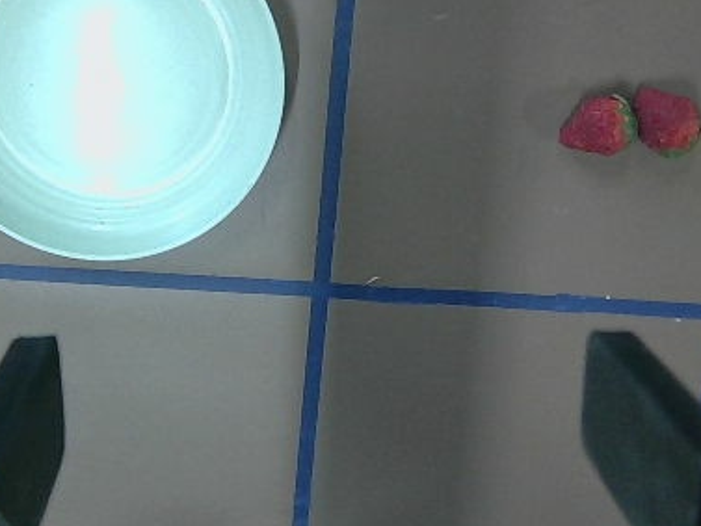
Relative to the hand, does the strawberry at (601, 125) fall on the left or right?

Right.

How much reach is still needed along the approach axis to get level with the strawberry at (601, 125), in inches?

11.9 inches.

